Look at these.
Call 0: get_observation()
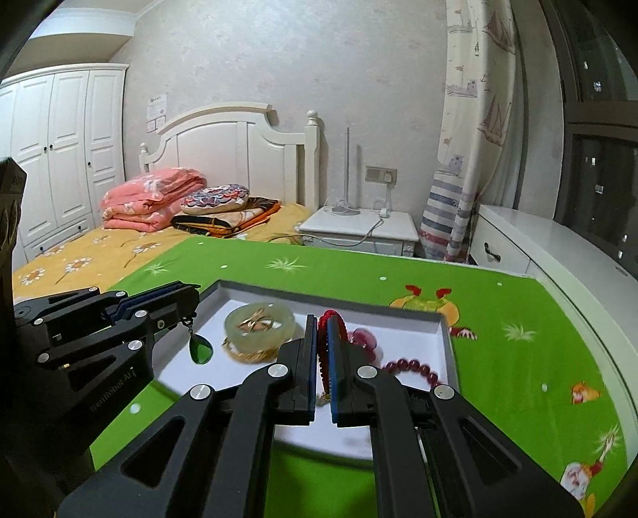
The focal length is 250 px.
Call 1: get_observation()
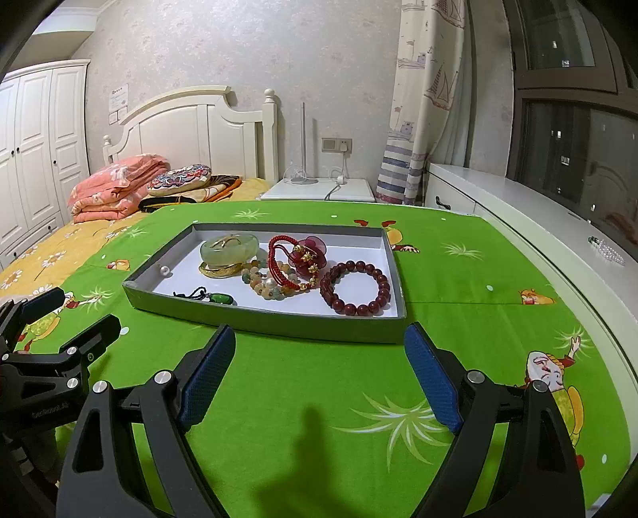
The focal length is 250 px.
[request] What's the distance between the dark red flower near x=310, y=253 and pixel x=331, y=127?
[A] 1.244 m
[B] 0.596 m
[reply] A
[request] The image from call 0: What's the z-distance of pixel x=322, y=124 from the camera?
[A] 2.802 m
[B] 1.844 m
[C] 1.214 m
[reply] C
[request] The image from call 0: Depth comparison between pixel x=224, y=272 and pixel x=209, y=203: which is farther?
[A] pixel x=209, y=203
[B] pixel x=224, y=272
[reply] A
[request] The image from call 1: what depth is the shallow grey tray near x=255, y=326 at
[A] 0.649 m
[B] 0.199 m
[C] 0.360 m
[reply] B
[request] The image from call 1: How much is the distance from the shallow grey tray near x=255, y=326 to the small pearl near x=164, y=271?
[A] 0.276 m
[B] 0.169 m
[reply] B
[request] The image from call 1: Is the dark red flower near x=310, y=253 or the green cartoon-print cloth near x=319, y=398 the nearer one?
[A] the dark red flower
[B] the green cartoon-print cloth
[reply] B
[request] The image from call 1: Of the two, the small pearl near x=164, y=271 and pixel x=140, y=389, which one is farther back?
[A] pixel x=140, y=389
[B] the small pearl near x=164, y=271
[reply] B
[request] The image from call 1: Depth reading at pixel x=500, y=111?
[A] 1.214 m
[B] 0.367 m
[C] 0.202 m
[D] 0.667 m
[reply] D
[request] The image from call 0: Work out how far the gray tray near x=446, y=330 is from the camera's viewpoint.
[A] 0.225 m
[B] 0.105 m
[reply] A
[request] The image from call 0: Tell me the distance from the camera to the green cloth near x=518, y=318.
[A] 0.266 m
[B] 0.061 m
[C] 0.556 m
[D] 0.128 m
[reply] A
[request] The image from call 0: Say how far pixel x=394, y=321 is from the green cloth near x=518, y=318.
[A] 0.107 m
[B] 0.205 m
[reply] B
